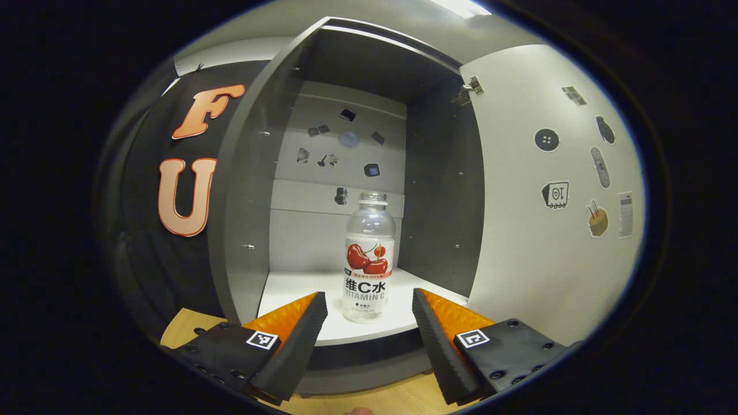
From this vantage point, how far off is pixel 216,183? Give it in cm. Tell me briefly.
It's 10.5 cm away.

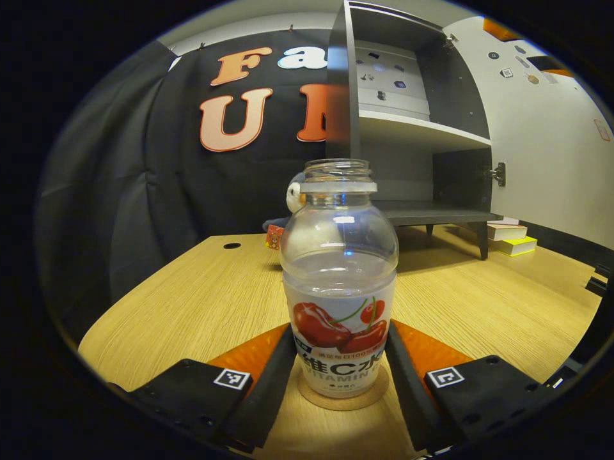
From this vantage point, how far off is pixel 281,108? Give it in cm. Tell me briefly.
It's 64.0 cm away.

